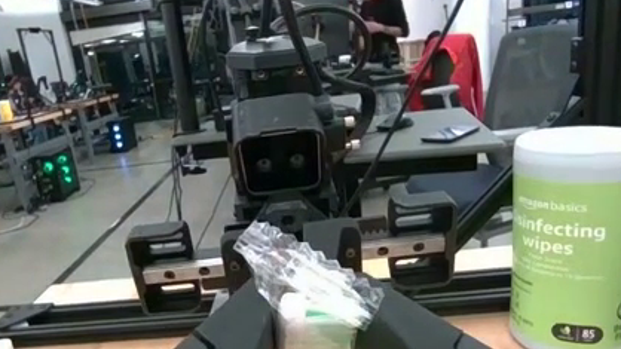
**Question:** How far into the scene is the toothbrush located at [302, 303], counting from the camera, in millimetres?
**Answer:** 92 mm.

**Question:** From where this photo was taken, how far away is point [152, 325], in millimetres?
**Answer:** 577 mm.

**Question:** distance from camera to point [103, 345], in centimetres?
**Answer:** 56.7 cm.

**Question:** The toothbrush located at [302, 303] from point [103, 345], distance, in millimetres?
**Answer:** 572 mm.

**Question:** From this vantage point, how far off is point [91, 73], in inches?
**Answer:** 230.6 in.

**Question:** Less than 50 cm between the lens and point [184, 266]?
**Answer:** Yes.

